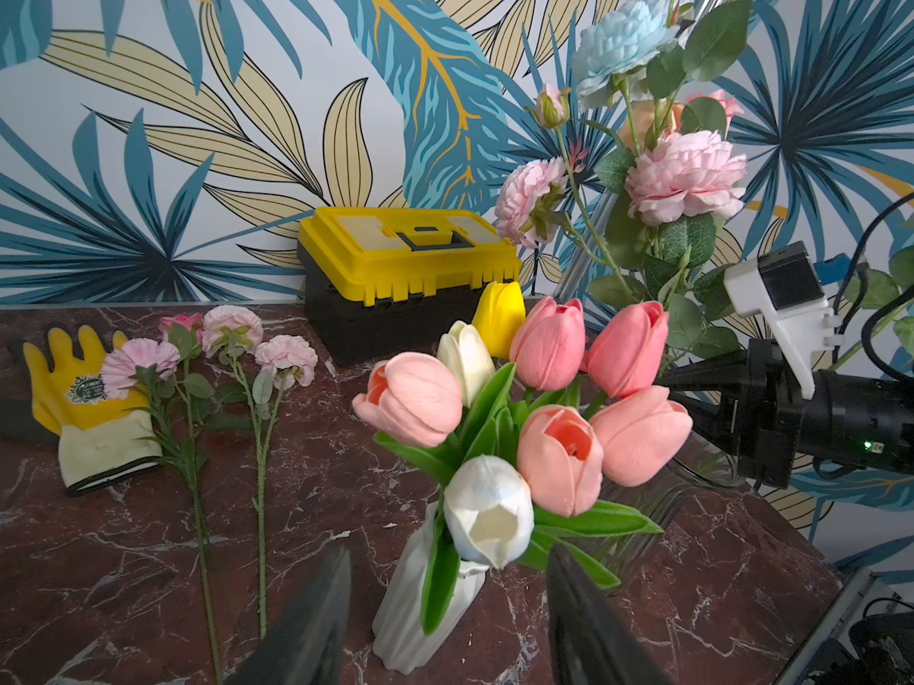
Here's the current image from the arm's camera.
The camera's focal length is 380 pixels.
### Please state how far the white vase at (406, 648) has to travel left/right, up/down and forward/back, in directions relative to the camera, to get to the pink carnation at (684, 177).
Right by 20.2 centimetres, up by 34.1 centimetres, back by 3.4 centimetres.

### Which 3D move takes the white vase at (406, 648) to the yellow glove at (101, 450), stated as camera left/right, up/down and forward/back distances?
Left by 31.0 centimetres, up by 13.0 centimetres, forward by 7.1 centimetres.

